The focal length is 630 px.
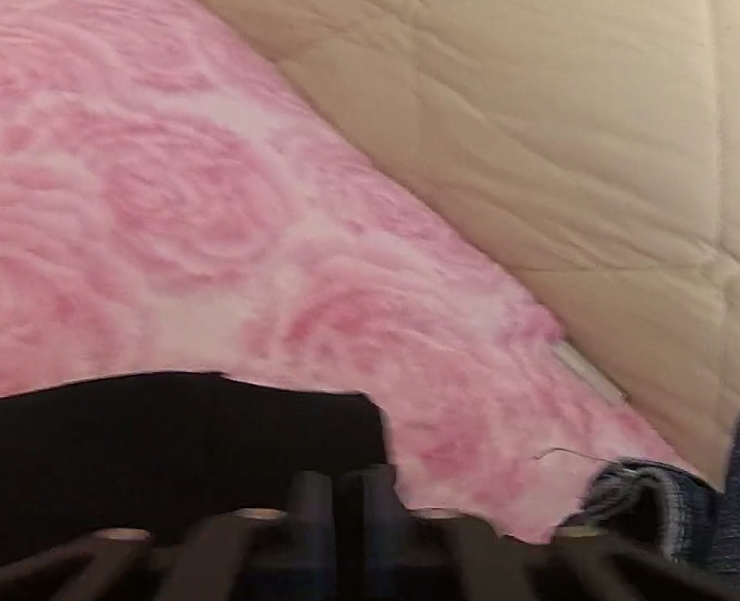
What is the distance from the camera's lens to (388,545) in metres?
0.091

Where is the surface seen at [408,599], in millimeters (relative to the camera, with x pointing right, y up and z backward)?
(6, -44, -87)

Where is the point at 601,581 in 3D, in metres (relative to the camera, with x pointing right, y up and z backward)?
(0.029, -0.035, -0.070)

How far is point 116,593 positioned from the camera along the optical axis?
6.8cm

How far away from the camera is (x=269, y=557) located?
3.46 inches

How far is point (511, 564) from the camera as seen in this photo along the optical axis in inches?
3.07

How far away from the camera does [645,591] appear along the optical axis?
0.073m

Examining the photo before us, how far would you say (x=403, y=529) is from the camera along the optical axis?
0.095 meters

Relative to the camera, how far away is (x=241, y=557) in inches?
3.17

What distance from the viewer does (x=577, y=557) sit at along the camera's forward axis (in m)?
0.078

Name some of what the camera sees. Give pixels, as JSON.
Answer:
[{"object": "cream quilted cover", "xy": [605, 62]}, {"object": "cuff", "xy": [94, 446]}]
